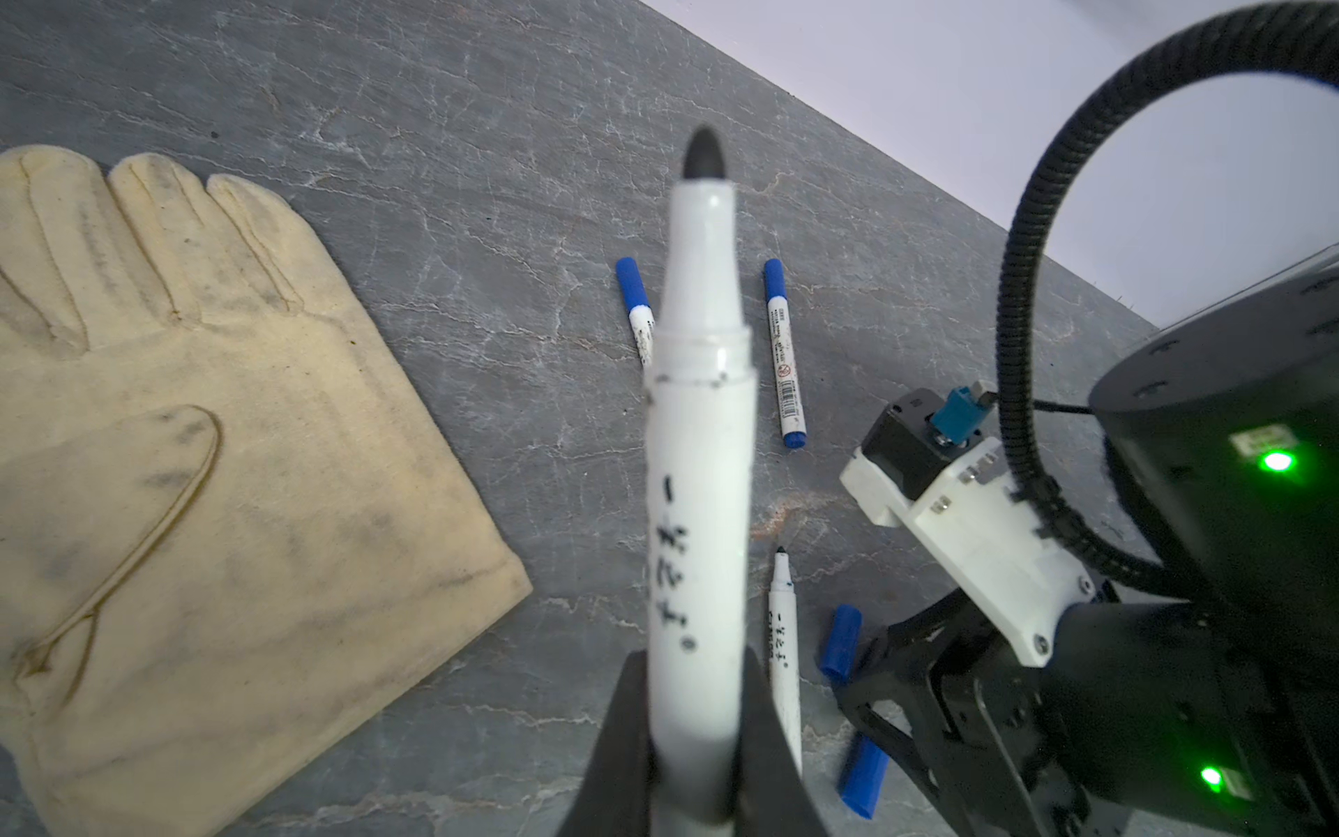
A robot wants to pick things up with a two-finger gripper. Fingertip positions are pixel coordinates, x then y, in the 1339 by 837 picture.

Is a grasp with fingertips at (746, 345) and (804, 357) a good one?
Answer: Yes

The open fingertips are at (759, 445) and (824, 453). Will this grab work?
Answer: No

